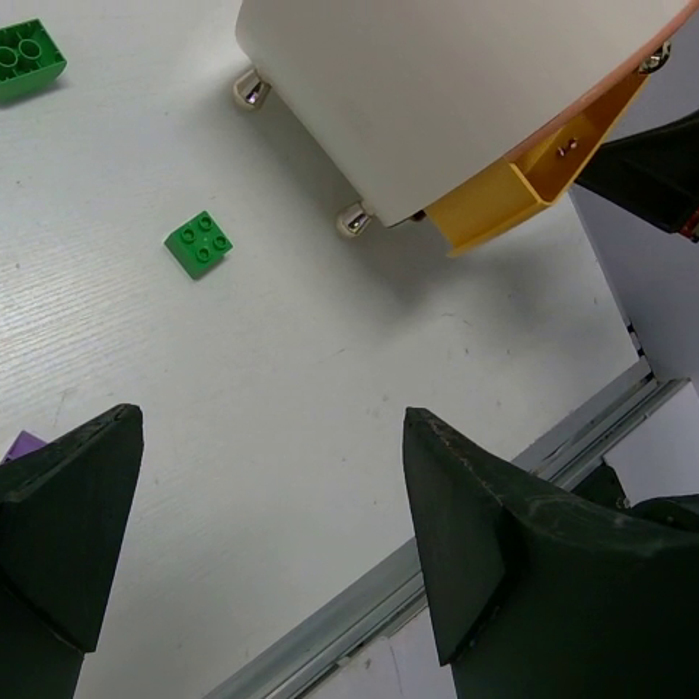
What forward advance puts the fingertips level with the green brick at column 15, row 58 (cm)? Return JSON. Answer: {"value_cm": 27.6}
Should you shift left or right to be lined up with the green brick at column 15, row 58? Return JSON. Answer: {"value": "left"}
